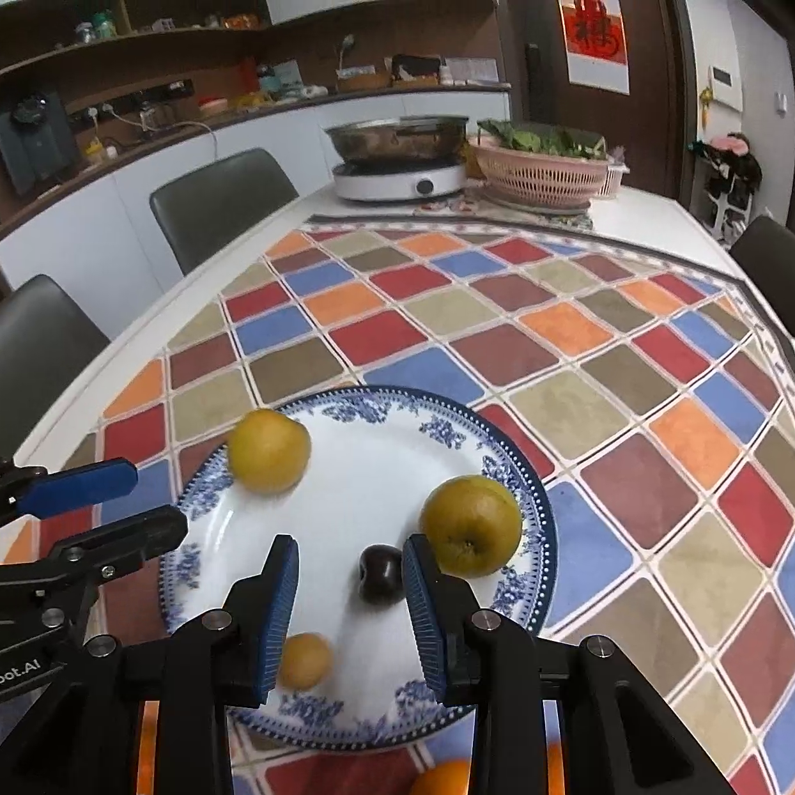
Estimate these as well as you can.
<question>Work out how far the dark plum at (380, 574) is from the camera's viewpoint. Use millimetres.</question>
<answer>169 mm</answer>
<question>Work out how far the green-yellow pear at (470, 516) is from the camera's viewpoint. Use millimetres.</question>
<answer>158 mm</answer>
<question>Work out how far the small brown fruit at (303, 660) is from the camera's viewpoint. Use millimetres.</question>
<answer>151 mm</answer>
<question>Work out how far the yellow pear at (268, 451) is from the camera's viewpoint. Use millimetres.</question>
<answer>208 mm</answer>
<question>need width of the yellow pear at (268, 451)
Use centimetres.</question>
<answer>4.7 cm</answer>
